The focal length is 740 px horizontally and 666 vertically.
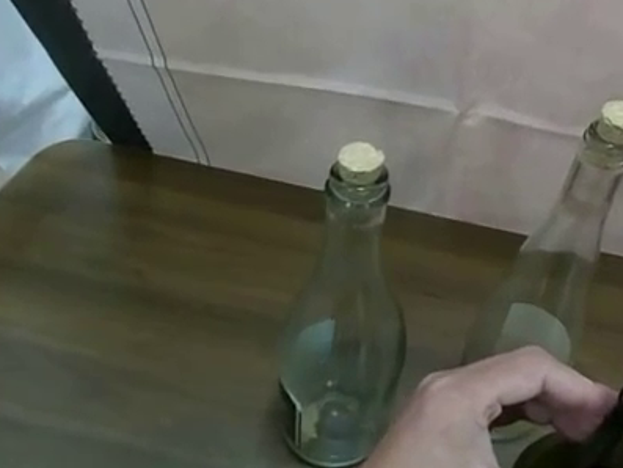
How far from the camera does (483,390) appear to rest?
30.8cm

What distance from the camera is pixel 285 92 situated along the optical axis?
2.080ft

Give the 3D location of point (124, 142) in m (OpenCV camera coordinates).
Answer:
(-0.184, -0.104, 0.787)

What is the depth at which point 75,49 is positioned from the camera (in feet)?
2.123

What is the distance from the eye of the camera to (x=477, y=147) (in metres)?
0.625

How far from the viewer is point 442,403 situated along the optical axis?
308 millimetres

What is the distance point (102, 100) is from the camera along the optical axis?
71.5cm

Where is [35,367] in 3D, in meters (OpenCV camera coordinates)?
(-0.208, 0.112, 0.626)

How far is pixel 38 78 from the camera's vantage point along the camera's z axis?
2.371 feet

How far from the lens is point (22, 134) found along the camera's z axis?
75.6 cm

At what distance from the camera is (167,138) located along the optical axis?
762 millimetres

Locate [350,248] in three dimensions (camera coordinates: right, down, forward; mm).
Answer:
(21, 8, 393)
